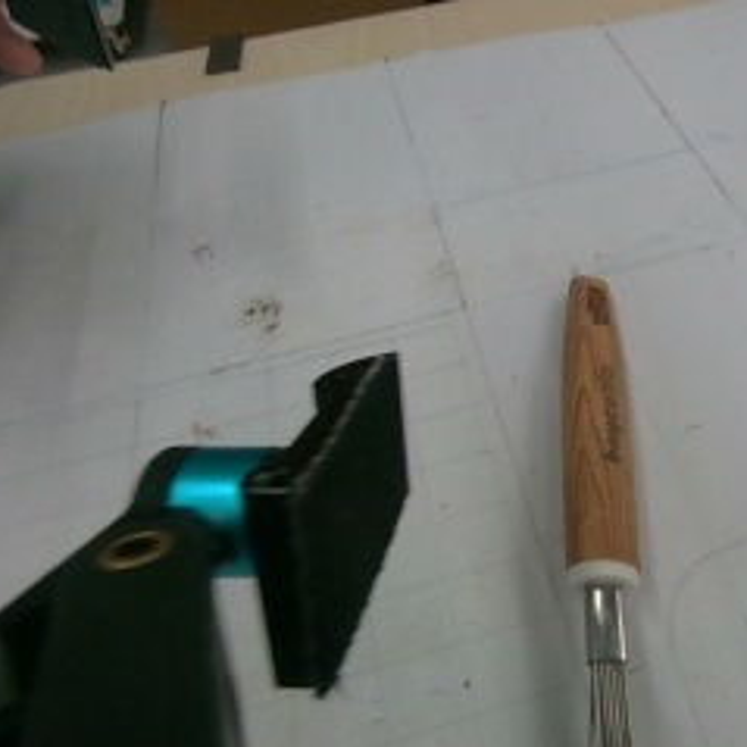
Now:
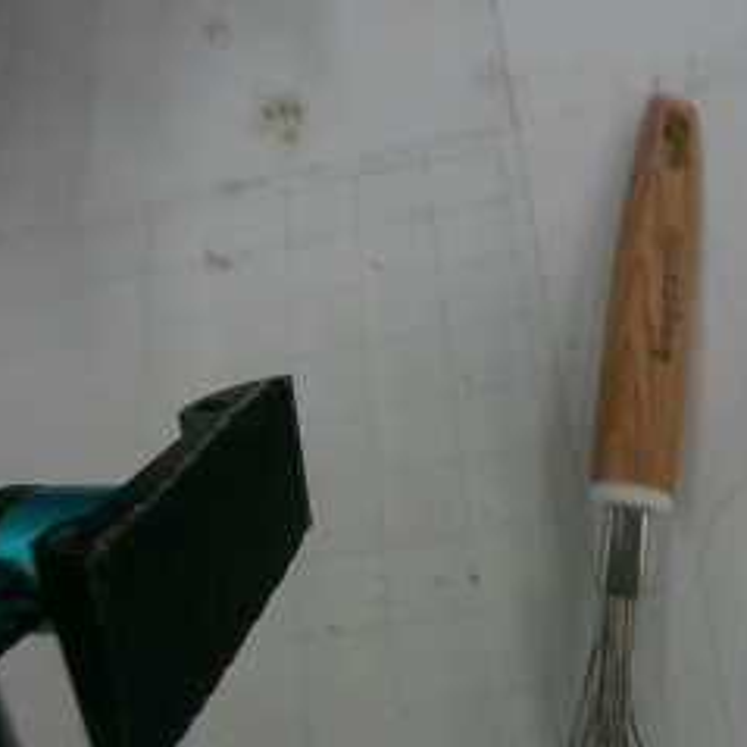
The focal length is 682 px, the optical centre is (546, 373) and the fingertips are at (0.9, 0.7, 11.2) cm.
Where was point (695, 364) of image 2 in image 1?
[638, 469]
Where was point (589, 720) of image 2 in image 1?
out of view
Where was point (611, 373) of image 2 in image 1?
[572, 477]
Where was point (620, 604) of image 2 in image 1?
[609, 672]
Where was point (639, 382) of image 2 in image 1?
[597, 480]
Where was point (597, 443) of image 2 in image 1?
[569, 532]
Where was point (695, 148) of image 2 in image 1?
[611, 310]
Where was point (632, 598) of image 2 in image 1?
[619, 665]
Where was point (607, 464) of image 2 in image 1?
[581, 547]
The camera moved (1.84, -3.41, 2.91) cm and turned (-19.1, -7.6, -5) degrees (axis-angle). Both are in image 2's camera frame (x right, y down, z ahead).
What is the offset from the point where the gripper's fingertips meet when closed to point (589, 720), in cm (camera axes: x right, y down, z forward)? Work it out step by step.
Same point in image 1: out of view, so can't triangulate
Depth by eye: about 16.0 cm
Right of the camera = (x - centre x) * depth / focal length = (589 - 546) * 16.0 / 682 = 1.0 cm
Down from the camera = (y - centre y) * depth / focal length = (720 - 373) * 16.0 / 682 = 8.1 cm
Offset = (right, down, depth) - fingertips = (1.0, 8.1, 16.0) - (0.9, 0.7, 11.2) = (0.1, 7.4, 4.8) cm
Between the fingers? no
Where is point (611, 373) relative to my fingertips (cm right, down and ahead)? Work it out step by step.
Same point in image 1: (572, 477)
Lens distortion: small
Corrected for the turn = (572, 477) rotated by (19.1, 7.6, 5) degrees = (665, 253)
Parallax in y = 253 - 373 = -120 px
Pixels from centre = 253 - 373 = -120 px
Depth = (focal length * move down - pixels from centre * move ahead) / parallax = (682 * (-3.41) - (-120) * 2.91) / (-120) = (-2325.62 - (-349.2)) / (-120) = -1976.42 / (-120) = 16.5 cm
Right of the camera = (x - centre x) * depth / focal length = (611 - 546) * 16.5 / 682 = 1.6 cm
Down from the camera = (y - centre y) * depth / focal length = (373 - 373) * 16.5 / 682 = 0.0 cm
Offset = (right, down, depth) - fingertips = (1.6, 0.0, 16.5) - (0.9, 0.7, 11.2) = (0.7, -0.7, 5.3) cm
Between the fingers? no
